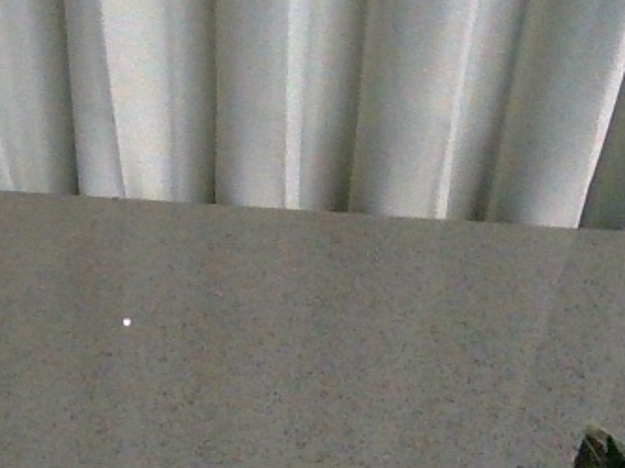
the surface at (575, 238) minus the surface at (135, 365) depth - 9 inches
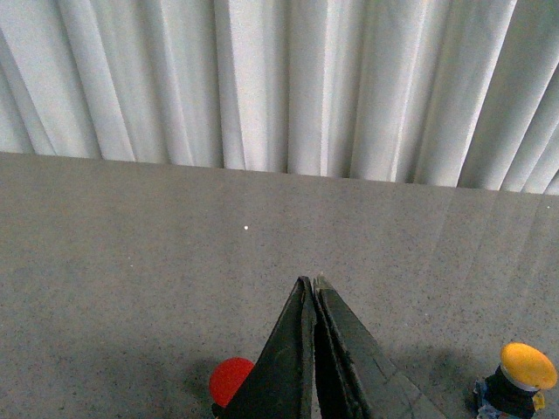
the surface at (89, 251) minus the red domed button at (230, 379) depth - 10 inches
